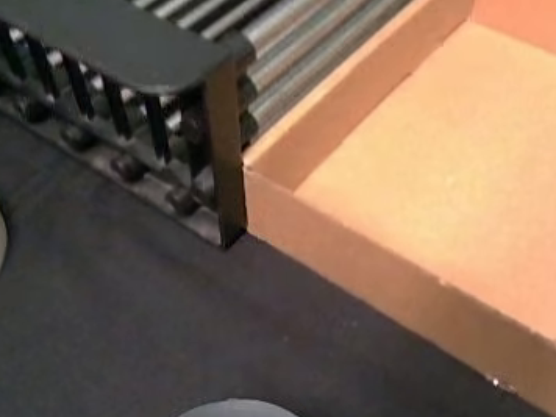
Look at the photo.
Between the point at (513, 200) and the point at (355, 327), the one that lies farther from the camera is the point at (513, 200).
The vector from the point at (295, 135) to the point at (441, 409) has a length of 0.12 m.
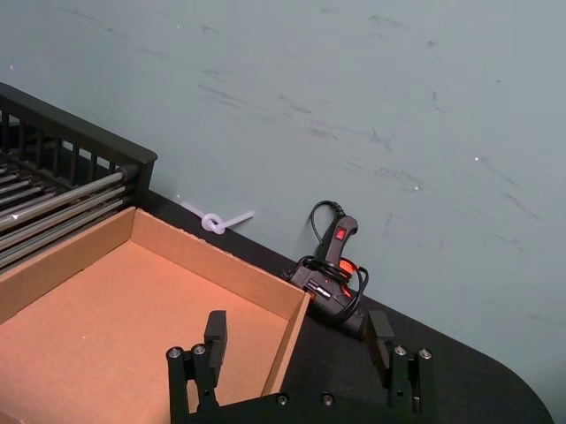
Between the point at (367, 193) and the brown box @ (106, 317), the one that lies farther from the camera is the point at (367, 193).
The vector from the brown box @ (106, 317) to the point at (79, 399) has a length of 0.07 m.
